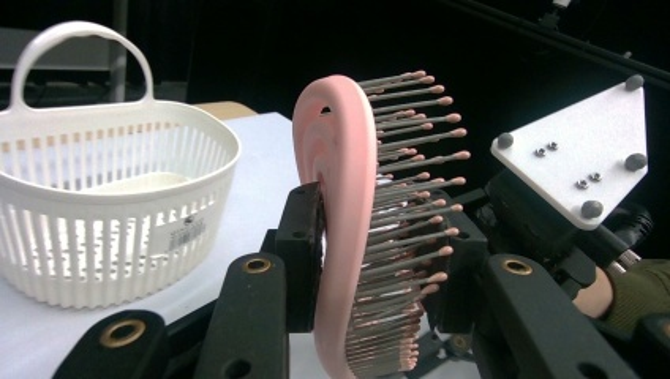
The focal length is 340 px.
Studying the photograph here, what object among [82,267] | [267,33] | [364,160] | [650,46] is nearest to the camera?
[364,160]

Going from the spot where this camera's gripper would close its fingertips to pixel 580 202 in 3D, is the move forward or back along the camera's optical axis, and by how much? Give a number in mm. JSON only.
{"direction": "forward", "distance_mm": 19}

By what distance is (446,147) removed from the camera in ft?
4.29

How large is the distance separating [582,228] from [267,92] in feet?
5.45

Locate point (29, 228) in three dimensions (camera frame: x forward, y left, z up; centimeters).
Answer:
(18.5, 16.6, -2.1)

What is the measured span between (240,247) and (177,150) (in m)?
0.11

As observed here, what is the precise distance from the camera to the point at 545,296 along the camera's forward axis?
0.201ft

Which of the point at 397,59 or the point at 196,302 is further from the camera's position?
the point at 397,59

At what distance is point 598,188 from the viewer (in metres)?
0.13

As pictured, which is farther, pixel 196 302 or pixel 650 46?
pixel 650 46

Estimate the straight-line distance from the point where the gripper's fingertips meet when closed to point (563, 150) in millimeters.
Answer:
97

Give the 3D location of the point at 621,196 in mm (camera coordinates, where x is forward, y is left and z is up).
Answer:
(130, -109, -3)

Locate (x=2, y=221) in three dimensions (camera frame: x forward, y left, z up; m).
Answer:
(0.186, 0.181, -0.018)

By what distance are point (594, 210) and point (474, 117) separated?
3.930ft

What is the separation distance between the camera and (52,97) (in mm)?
1664

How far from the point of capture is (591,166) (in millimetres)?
139

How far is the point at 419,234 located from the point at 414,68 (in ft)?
4.34

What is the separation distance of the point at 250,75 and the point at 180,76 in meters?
0.93

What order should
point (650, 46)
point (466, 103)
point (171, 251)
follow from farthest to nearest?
point (466, 103)
point (650, 46)
point (171, 251)

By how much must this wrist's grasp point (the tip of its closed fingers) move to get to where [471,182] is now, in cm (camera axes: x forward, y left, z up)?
(117.5, -50.4, 3.5)

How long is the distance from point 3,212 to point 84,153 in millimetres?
87

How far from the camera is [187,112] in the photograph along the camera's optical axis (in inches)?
11.97

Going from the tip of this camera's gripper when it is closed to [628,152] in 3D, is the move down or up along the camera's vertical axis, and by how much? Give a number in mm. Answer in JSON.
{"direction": "up", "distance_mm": 23}

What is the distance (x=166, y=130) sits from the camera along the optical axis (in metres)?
0.31

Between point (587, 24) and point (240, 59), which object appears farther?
point (240, 59)

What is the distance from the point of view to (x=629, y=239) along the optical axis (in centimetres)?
13.7

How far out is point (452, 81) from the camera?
122.6cm
